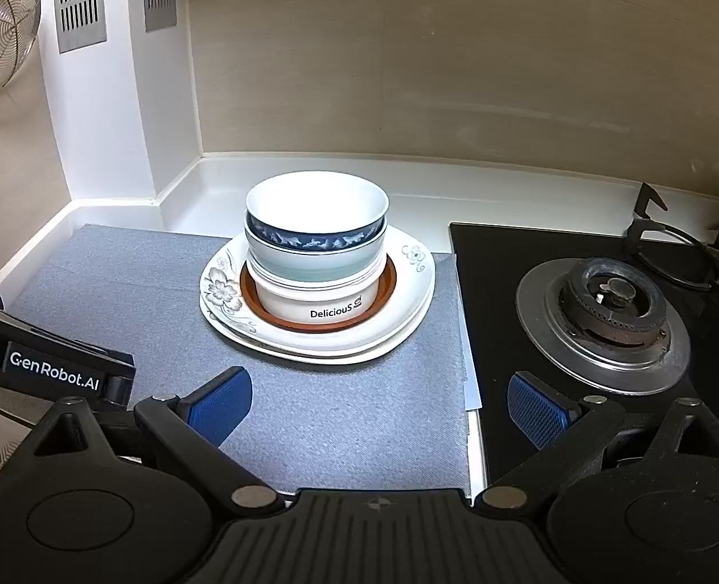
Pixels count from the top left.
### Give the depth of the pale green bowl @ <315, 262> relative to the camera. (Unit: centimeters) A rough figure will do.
31 centimeters.

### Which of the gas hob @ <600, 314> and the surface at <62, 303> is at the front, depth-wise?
The gas hob @ <600, 314>.

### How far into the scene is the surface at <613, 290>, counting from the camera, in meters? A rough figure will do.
0.35 meters.

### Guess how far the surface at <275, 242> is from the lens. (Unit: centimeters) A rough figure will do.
31 centimeters.

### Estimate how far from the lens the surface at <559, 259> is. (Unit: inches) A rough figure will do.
18 inches.

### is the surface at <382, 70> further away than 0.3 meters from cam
Yep.

